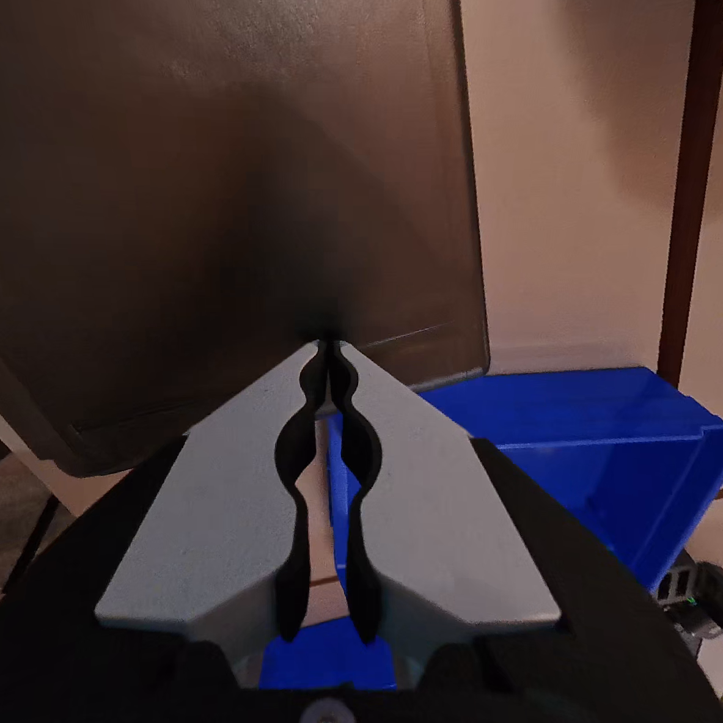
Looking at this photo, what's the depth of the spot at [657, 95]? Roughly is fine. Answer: 33 cm
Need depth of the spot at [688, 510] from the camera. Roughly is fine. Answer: 42 cm
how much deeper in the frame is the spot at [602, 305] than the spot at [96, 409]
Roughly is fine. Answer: 26 cm
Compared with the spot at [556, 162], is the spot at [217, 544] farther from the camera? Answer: no
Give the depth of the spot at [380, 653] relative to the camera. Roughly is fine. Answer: 60 cm
